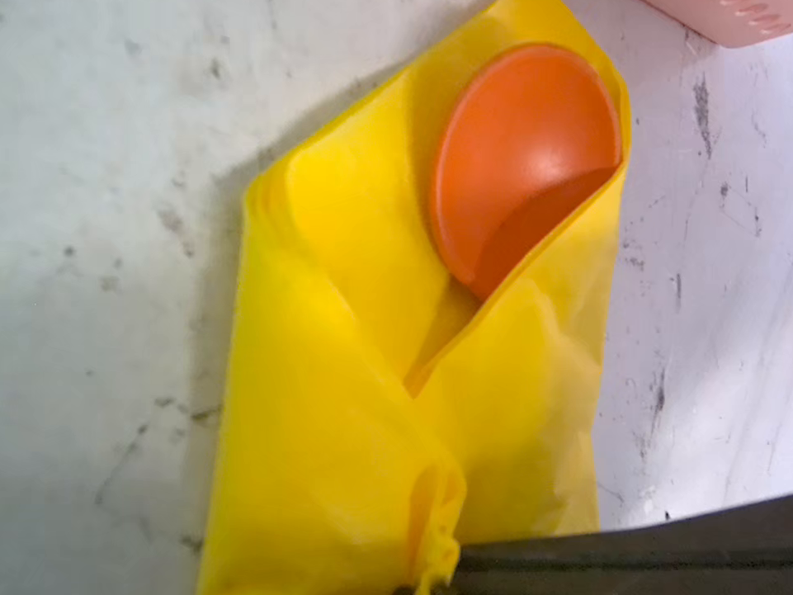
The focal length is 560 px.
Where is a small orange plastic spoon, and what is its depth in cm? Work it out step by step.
Position in the image: (513, 161)
Opposite edges: (430, 237), (598, 74)
Span in pixels = sqrt((598 - 430)^2 + (237 - 74)^2) = 234 px
Physical span ≈ 4.7 cm
Distance from the camera = focal length * physical span / span in pixels = 560 * 4.7 / 234 = 11.2 cm
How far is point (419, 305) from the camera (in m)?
0.10
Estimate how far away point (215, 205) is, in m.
0.08
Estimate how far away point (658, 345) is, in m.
0.18
